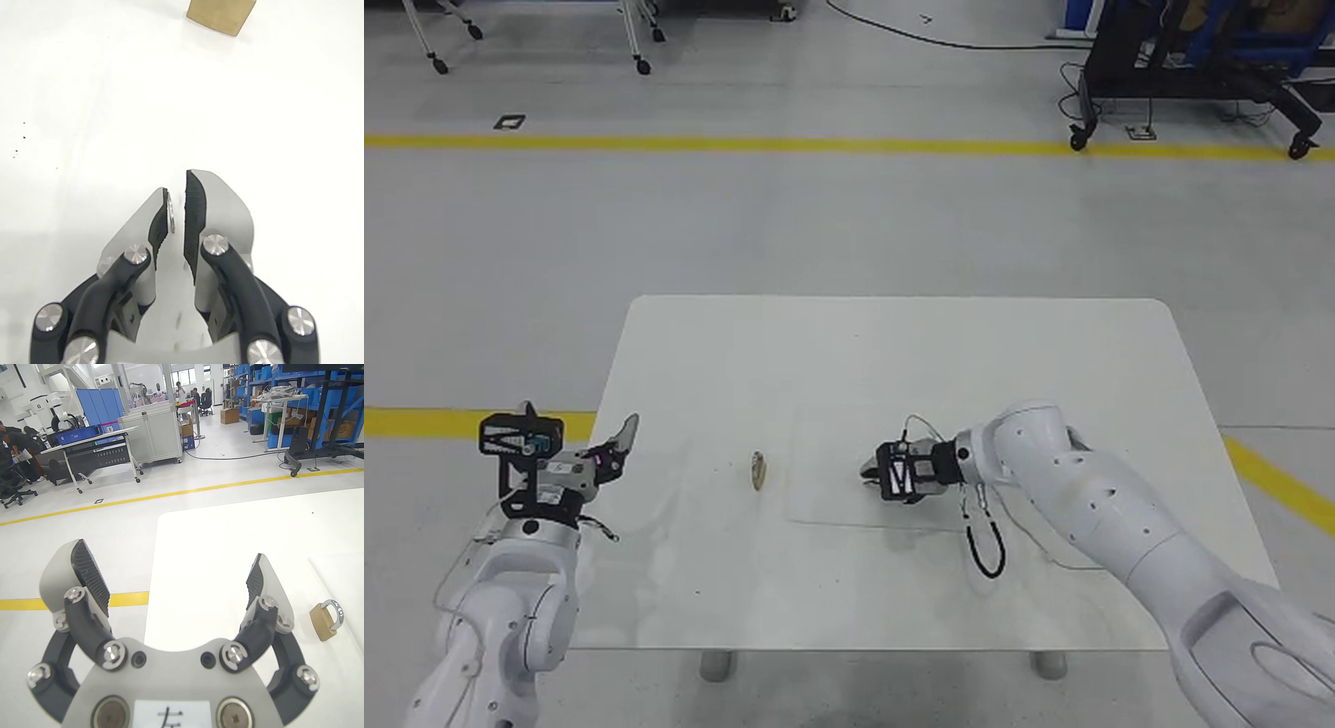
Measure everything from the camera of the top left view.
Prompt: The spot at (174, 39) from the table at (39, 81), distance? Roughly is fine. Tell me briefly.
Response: Around 0.11m, point to point.

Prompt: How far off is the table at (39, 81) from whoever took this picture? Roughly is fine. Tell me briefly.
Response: 0.16m.

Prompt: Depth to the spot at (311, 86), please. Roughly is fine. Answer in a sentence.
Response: That's 0.22m.

